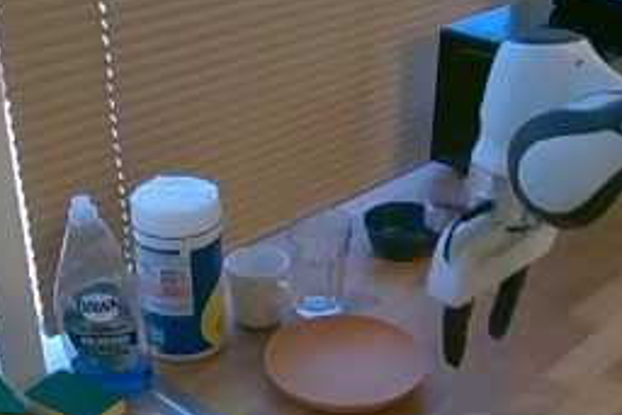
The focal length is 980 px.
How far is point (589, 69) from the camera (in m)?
0.866
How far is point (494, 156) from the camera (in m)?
0.929
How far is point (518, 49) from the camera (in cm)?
88.0
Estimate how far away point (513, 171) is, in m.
0.824
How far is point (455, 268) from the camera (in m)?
0.935
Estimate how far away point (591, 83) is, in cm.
86.7
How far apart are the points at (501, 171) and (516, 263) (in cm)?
13.1
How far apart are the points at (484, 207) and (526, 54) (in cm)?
15.0
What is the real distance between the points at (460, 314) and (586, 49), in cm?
28.4
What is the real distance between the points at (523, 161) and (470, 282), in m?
0.178
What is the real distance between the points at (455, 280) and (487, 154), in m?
0.125
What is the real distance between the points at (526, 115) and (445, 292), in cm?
18.3
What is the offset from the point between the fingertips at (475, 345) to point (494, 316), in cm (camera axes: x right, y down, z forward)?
2.6, -3.2, 1.8
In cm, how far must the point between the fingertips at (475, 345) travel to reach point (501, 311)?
5.0
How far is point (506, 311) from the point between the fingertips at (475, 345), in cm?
5.2
